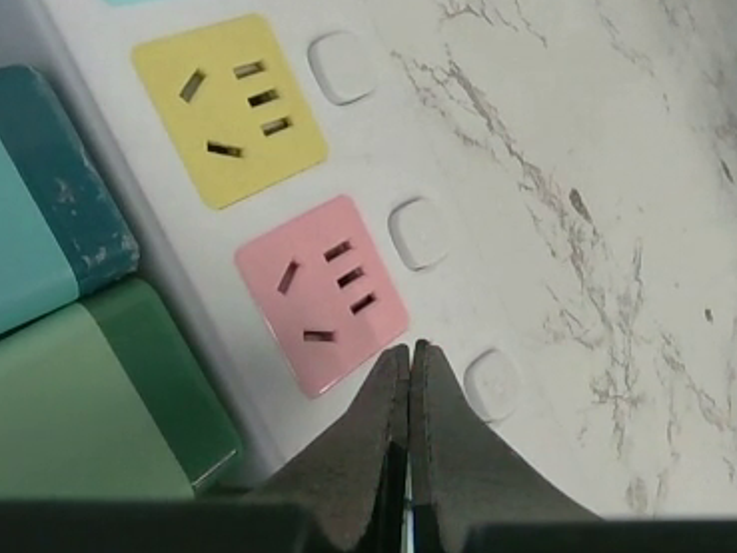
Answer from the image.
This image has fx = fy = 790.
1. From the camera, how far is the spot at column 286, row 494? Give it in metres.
0.081
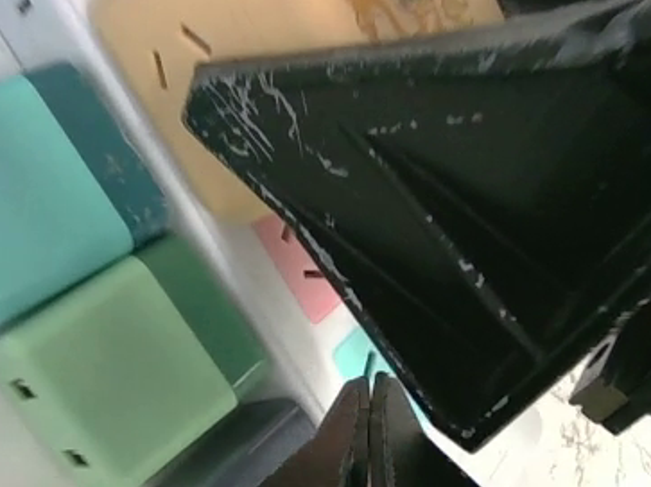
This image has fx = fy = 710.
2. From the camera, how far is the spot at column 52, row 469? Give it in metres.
0.157
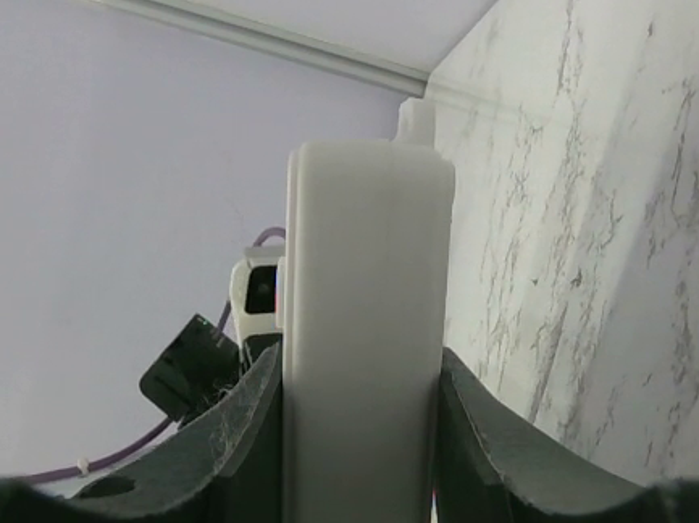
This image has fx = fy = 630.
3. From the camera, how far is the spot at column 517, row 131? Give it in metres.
0.325
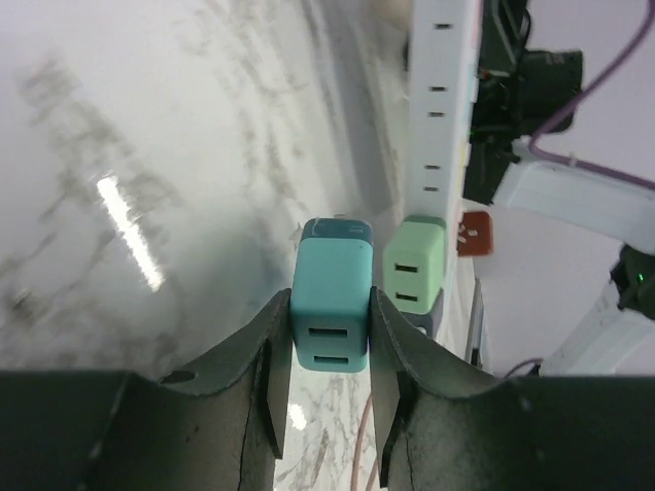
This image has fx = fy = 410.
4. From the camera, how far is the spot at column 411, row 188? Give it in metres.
0.236
